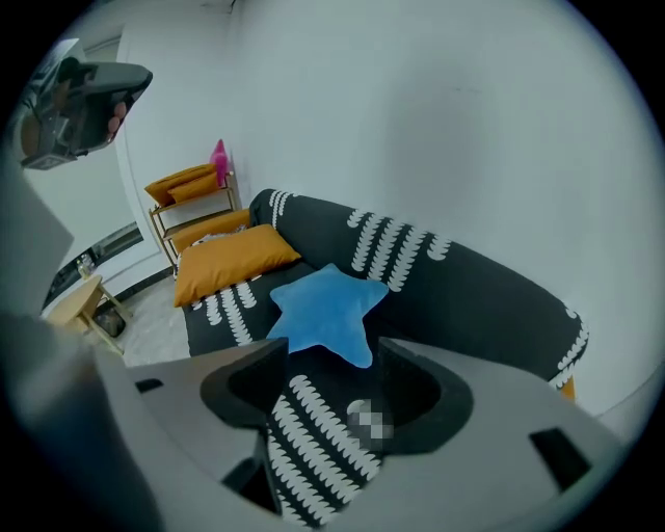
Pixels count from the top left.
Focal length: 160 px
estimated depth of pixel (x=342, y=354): 30 cm.
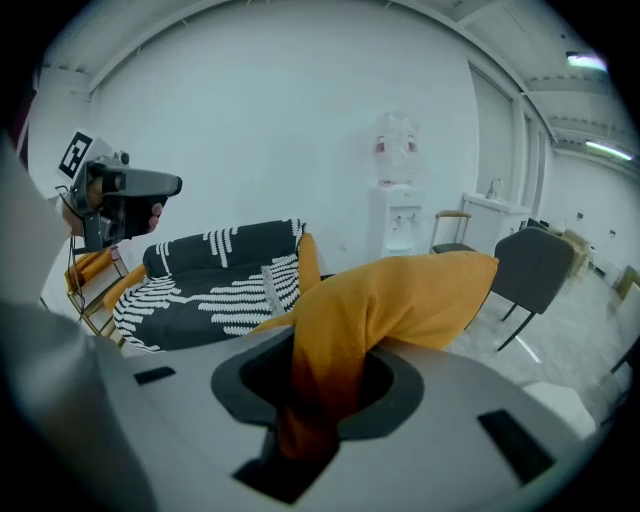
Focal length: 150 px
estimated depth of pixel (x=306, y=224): 112 cm.
